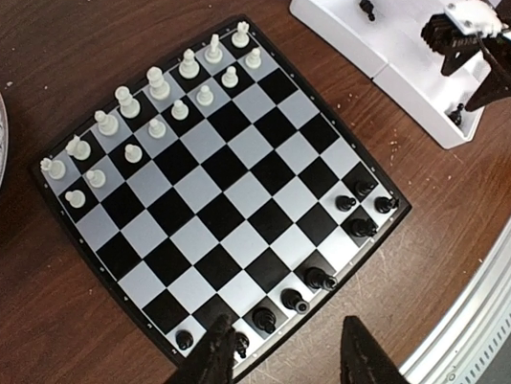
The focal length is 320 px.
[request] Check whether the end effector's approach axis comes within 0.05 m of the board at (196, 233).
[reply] No.
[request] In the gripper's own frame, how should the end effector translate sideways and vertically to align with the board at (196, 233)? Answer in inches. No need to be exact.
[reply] 3 in to the left, 3 in down.
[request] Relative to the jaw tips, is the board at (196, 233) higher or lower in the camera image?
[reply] Higher.
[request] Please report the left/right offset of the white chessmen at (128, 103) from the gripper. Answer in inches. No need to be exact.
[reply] 6 in to the left.
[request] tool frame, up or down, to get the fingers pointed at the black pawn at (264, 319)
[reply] Down.
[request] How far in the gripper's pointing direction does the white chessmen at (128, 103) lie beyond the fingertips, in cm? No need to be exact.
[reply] 19 cm.
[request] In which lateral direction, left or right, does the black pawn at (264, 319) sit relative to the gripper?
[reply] Left.
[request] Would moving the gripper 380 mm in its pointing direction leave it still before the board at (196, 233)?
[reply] No.
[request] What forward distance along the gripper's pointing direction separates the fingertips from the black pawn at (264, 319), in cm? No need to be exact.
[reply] 12 cm.
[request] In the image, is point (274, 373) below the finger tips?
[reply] Yes.
